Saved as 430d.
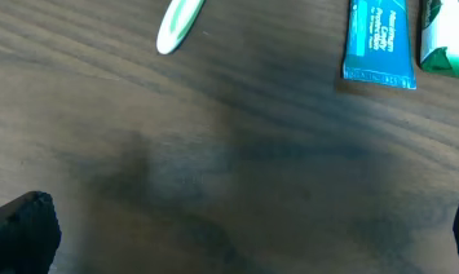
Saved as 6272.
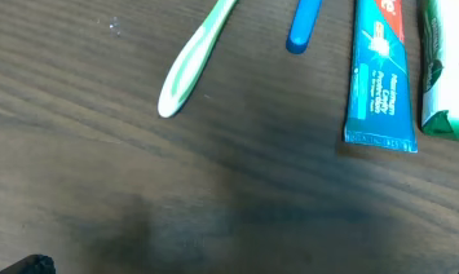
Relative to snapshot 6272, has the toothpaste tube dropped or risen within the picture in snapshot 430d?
risen

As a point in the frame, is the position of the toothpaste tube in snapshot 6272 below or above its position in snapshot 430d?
below

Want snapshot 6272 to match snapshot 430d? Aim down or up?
down

